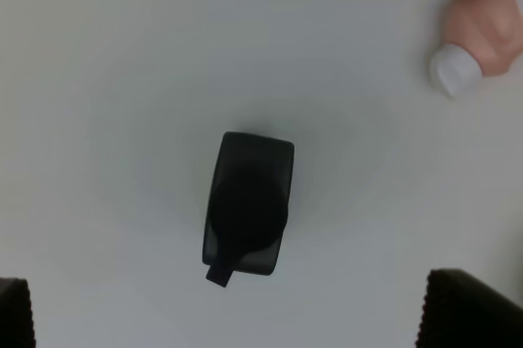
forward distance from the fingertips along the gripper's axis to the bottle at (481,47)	23 cm
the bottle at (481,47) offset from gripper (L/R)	Right by 15 cm
